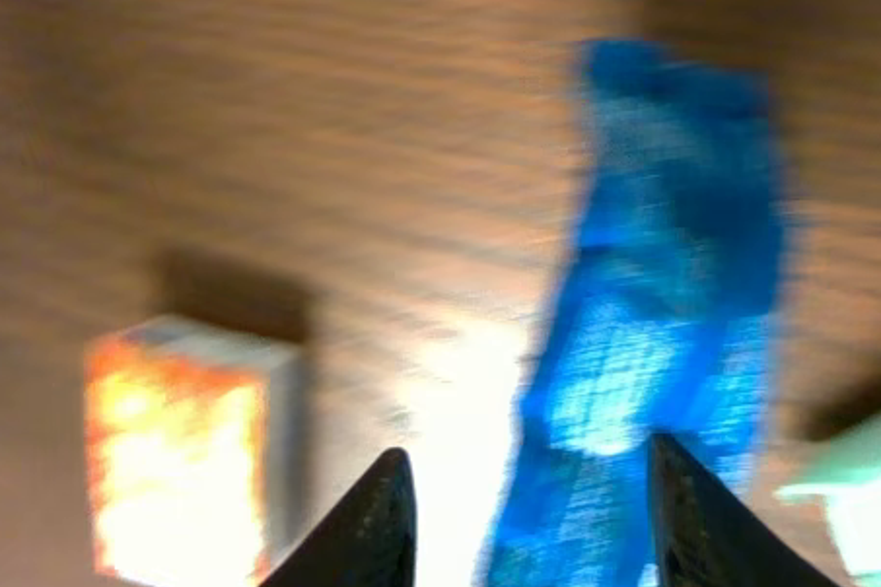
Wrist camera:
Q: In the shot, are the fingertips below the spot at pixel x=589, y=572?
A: no
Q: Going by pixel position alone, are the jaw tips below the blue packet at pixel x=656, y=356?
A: yes
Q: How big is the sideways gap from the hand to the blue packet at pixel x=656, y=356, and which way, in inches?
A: right by 1.2 in
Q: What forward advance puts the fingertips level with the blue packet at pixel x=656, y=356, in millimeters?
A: 39 mm
